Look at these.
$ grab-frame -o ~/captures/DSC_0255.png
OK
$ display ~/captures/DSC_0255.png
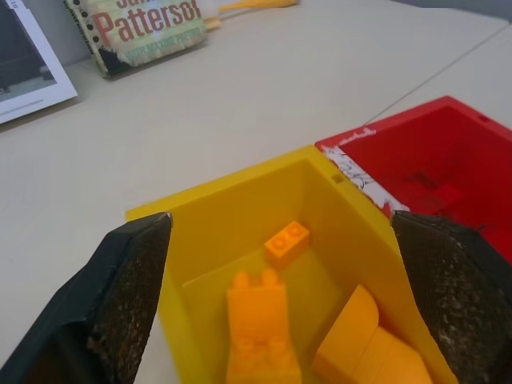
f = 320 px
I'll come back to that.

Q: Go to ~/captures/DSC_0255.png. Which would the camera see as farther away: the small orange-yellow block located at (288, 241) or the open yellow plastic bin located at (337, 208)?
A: the small orange-yellow block
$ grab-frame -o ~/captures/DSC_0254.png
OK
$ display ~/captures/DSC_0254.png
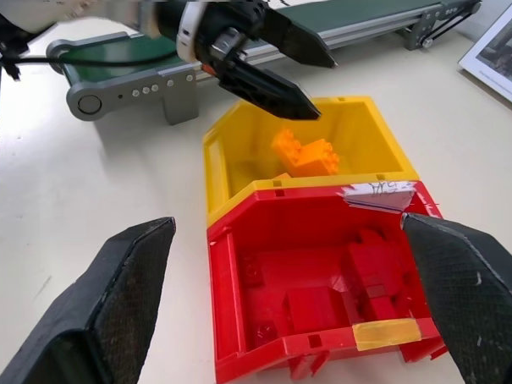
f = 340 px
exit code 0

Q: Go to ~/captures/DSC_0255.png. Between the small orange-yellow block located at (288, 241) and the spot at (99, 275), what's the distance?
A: about 156 millimeters
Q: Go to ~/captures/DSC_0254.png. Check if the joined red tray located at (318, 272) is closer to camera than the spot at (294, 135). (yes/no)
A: yes
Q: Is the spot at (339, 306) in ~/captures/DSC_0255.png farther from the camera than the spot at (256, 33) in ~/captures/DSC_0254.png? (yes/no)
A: no
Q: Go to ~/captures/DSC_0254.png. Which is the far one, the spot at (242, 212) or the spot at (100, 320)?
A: the spot at (242, 212)
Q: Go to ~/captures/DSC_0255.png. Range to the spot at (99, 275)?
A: about 63 millimeters
